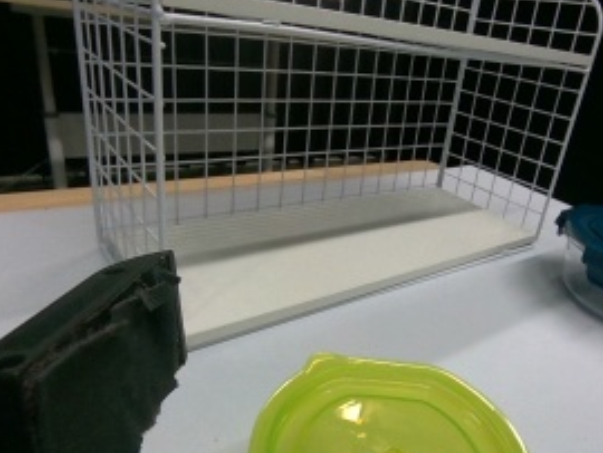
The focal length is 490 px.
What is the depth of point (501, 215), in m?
0.609
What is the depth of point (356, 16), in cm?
27.3
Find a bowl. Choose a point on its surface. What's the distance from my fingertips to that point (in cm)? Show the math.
Where the fingertips would meet: at (419, 282), depth: about 11.2 cm
Bowl: at (394, 445), depth: about 18.9 cm
Forward = object depth - fingertip depth = 18.9 - 11.2 = 7.7 cm
Right of the fingertips: about -0.2 cm
Down from the fingertips: about 6.8 cm
Distance = sqrt(forward^2 + right^2 + down^2) = sqrt(7.7^2 + (-0.2)^2 + 6.8^2) = 10.3 cm
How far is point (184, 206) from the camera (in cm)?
46.9
